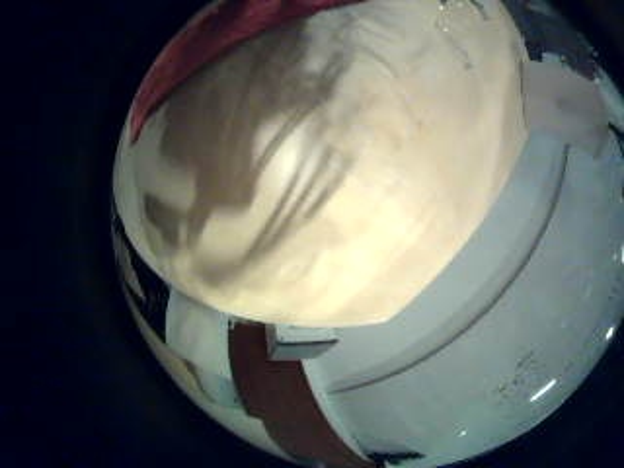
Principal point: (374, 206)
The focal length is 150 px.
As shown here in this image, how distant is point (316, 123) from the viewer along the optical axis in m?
0.070

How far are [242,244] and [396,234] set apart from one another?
13.1 cm

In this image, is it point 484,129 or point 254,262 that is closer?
point 254,262

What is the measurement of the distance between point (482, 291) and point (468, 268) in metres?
0.126

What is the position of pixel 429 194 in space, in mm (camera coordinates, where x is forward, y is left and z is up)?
(137, -54, 12)

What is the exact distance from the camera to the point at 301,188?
82mm

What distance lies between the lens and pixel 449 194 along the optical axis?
153 millimetres

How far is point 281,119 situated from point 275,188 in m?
0.038

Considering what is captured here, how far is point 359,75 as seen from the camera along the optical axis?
0.216 feet

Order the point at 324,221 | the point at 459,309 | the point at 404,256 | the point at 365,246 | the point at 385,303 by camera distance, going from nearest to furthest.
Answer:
the point at 324,221
the point at 365,246
the point at 404,256
the point at 385,303
the point at 459,309

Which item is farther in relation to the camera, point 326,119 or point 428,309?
point 428,309

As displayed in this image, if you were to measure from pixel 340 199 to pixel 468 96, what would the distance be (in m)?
0.154

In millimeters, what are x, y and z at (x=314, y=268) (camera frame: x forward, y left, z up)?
(115, 51, -53)

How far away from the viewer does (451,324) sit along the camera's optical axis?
0.493 meters

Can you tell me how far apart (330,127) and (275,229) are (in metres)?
0.073

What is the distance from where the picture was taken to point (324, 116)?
70 millimetres

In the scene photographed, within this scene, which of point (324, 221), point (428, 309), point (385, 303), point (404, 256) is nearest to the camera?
point (324, 221)

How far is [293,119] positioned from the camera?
6.4 cm

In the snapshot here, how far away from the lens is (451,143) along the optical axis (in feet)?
0.395

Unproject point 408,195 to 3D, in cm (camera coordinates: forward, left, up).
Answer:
(12.5, -3.0, 0.9)

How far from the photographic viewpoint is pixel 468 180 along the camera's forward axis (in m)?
0.162

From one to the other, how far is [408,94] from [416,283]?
26.3 centimetres
